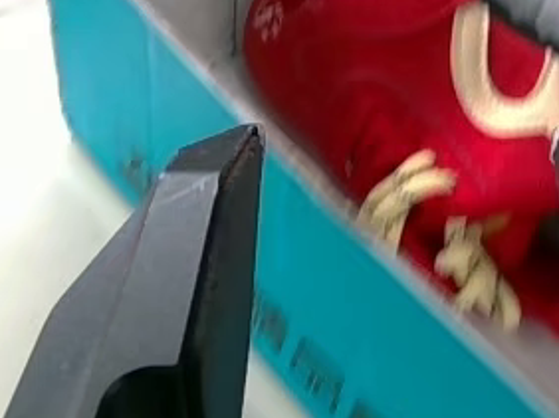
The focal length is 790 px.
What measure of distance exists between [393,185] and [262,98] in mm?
62

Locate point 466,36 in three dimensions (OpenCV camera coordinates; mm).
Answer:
(56, -51, 225)

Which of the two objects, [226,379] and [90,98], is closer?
[226,379]

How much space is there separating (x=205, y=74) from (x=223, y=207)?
0.316ft

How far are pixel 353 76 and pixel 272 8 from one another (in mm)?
37

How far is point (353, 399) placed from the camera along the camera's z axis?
7.09 inches

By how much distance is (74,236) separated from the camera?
0.233 metres

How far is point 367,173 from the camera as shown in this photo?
230 mm

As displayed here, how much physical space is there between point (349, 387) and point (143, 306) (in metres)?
0.120

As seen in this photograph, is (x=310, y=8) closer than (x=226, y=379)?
No

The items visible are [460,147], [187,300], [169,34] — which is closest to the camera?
[187,300]

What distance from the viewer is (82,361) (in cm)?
6.5

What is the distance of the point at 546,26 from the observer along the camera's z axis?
244 mm

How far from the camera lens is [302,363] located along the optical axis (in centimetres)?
19.2

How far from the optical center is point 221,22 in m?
0.262

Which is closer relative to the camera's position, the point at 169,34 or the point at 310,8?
the point at 169,34

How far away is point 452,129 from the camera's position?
8.71 inches

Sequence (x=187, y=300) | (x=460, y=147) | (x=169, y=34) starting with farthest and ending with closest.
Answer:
(x=460, y=147), (x=169, y=34), (x=187, y=300)

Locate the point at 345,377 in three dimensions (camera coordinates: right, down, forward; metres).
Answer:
(0.015, 0.037, 0.178)

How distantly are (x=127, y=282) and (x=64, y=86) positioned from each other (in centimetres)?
17.7

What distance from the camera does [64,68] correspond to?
22.6cm

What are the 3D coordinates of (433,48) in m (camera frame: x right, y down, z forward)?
(0.046, -0.049, 0.229)

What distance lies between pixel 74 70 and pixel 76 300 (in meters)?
0.163
